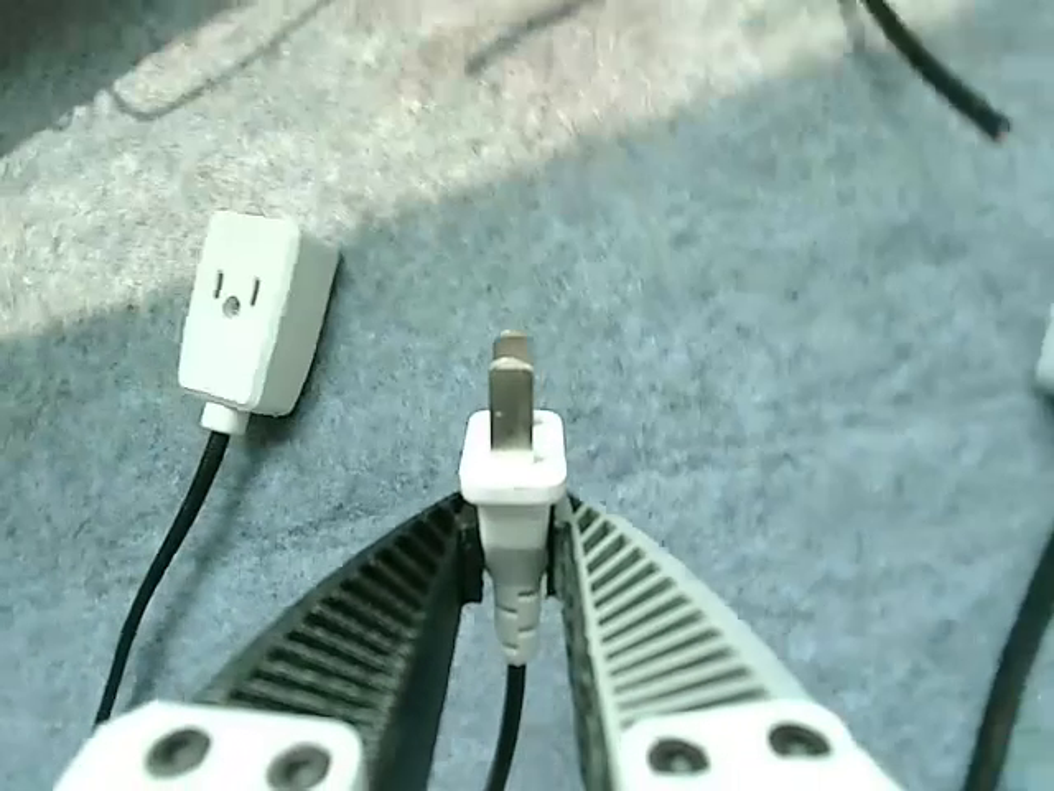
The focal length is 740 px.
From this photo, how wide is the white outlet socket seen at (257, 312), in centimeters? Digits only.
3.4
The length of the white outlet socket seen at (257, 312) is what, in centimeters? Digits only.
5.7
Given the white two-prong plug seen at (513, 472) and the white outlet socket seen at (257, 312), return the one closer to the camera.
white two-prong plug
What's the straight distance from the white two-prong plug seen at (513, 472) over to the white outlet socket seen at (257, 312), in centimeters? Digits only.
10.9
